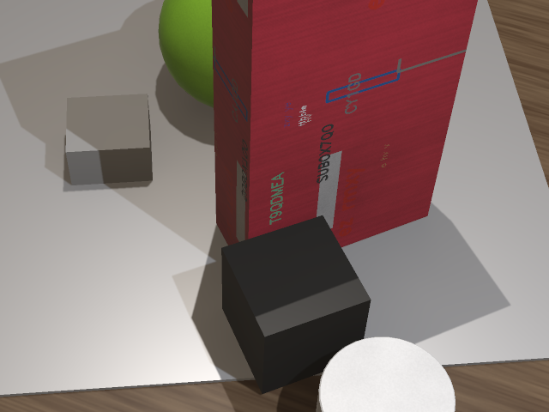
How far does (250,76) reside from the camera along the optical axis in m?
0.353

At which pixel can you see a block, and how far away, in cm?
[109, 139], 46.5 cm

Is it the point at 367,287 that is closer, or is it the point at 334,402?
the point at 334,402

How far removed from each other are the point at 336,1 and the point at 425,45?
51 millimetres

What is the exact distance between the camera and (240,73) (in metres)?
0.362

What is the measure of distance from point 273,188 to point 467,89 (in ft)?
0.524

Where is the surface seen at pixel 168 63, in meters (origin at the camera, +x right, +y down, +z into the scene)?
(-0.048, -0.064, 0.483)

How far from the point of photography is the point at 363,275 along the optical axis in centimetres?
45.1

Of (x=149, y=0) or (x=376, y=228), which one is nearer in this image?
(x=376, y=228)

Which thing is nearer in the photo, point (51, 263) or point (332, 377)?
point (332, 377)

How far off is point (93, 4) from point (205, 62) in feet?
0.386

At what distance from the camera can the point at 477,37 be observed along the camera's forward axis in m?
0.546

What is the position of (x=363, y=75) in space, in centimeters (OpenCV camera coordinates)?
(3.2, -4.6, 37.7)

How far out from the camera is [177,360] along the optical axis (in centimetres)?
42.3

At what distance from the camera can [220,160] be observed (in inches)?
16.68

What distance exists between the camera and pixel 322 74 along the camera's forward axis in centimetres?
36.7

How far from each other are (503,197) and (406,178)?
63 mm

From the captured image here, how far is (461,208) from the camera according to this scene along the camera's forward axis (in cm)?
47.6
